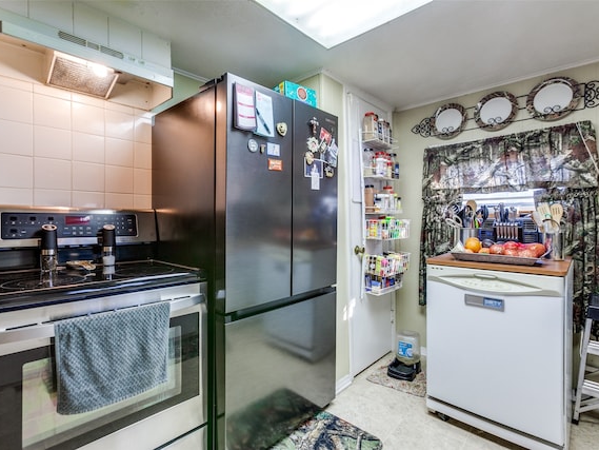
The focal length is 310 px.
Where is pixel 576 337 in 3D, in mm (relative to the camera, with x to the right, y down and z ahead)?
(1925, 786, 2219)

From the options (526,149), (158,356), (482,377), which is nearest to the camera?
(158,356)

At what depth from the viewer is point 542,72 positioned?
7.41 feet

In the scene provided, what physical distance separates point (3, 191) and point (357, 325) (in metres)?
2.34

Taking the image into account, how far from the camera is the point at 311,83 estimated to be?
2217 mm

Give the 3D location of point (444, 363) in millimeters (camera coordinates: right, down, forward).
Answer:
(885, 845, 1921)

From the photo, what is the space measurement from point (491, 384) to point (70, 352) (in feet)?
6.67

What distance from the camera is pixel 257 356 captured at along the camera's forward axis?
153 cm

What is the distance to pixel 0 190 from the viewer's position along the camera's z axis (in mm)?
1376

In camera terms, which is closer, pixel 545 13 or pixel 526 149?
pixel 545 13

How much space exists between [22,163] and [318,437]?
6.86 ft

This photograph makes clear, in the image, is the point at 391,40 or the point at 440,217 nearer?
the point at 391,40

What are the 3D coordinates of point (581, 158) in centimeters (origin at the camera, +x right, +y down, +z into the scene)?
(188, -44, 213)

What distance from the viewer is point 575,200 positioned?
217 cm

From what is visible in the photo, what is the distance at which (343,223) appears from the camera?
7.60ft

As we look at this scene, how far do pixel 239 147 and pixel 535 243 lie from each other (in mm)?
1862

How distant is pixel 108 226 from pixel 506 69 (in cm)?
274

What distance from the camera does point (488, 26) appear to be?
1.71 meters

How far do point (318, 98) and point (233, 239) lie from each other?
4.20 ft

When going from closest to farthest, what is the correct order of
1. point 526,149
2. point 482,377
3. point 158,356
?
1. point 158,356
2. point 482,377
3. point 526,149

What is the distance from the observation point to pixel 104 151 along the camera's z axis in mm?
1708

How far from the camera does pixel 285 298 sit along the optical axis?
168 cm
